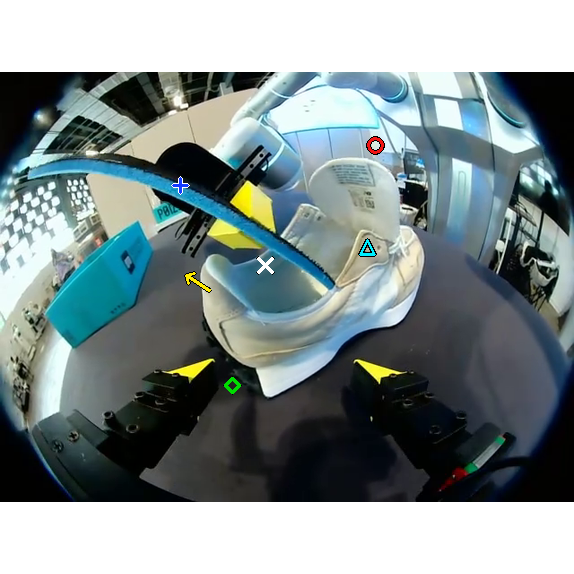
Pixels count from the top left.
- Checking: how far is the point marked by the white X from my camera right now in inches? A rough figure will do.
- About 7 in.
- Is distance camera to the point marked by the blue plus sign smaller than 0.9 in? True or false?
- False.
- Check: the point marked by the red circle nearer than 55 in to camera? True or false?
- False.
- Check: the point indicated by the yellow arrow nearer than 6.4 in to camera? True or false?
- False.
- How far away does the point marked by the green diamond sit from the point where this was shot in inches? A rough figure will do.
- About 7 in.
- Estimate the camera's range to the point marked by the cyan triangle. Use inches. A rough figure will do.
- About 5 in.
